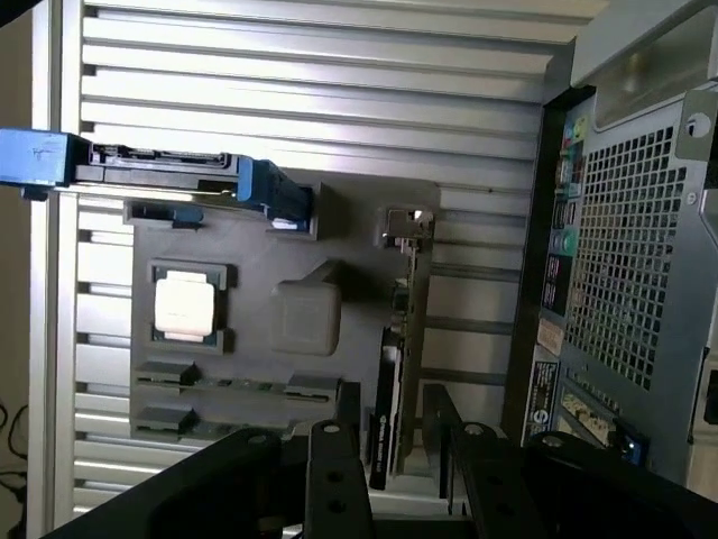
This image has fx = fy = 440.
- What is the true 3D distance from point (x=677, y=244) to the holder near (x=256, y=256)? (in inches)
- 9.8 inches
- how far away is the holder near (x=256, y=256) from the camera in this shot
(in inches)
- 12.6 inches
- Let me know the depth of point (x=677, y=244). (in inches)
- 6.7 inches
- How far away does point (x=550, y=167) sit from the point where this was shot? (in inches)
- 11.6 inches
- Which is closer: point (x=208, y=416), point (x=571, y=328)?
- point (x=571, y=328)
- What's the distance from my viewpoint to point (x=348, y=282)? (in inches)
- 12.6 inches
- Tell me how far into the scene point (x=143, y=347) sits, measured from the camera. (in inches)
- 12.9 inches
